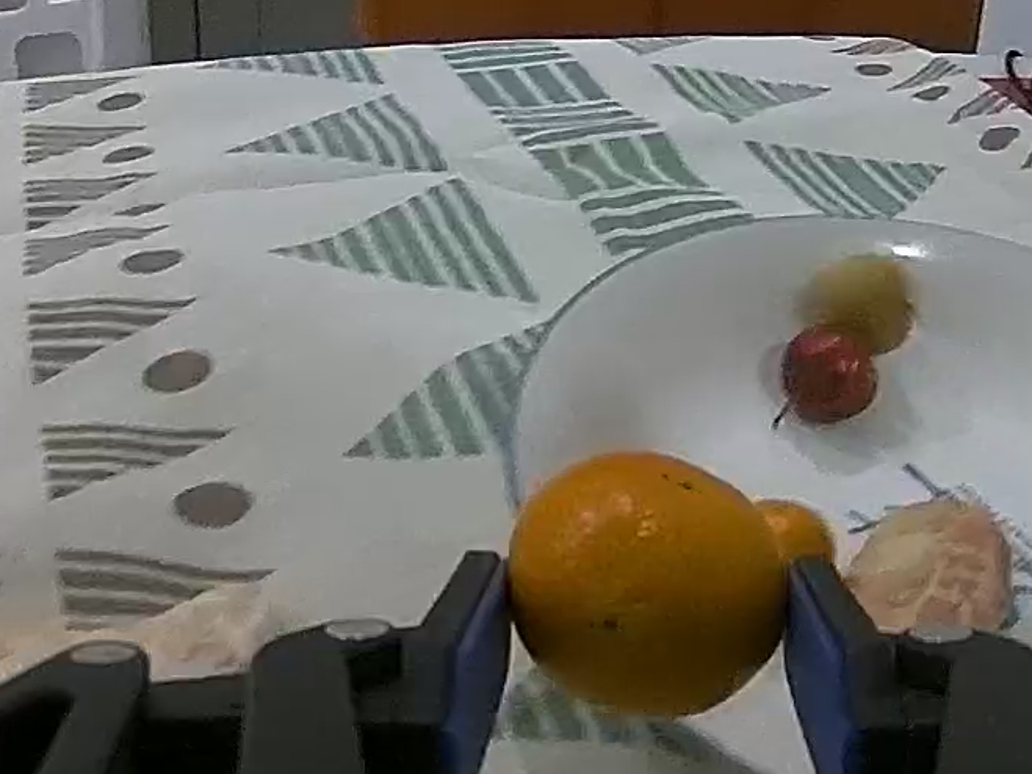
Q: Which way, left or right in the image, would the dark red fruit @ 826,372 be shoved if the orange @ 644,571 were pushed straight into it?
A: right
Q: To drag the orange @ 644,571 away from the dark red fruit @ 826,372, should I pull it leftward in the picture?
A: yes
